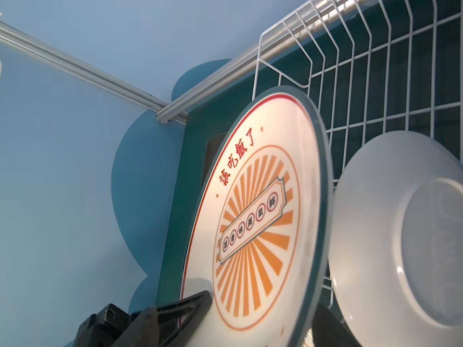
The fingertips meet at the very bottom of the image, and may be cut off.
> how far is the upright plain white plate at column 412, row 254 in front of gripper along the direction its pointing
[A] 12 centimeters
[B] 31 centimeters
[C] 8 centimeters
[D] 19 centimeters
C
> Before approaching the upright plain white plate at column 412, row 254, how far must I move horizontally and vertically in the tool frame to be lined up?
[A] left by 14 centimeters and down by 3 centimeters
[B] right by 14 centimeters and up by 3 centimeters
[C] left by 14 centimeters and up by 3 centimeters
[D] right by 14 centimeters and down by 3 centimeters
D
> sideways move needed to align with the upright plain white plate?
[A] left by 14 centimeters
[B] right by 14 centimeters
B
